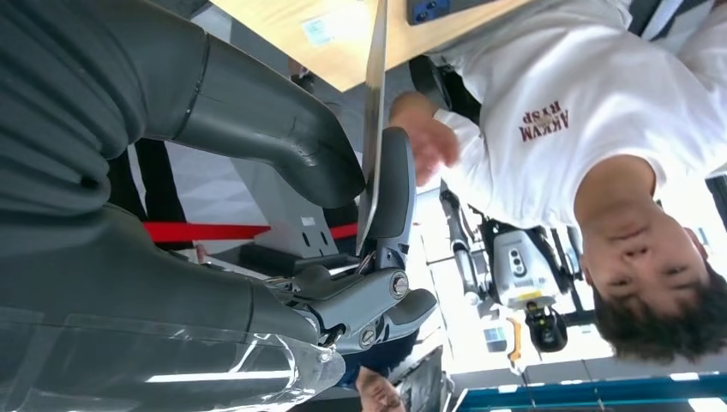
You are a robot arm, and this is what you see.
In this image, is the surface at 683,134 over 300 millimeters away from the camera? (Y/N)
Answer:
Y
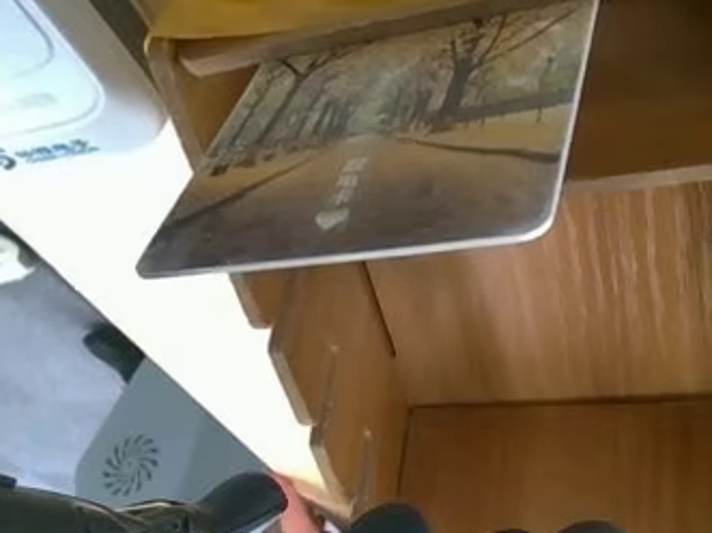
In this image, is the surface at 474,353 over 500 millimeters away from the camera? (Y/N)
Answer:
N
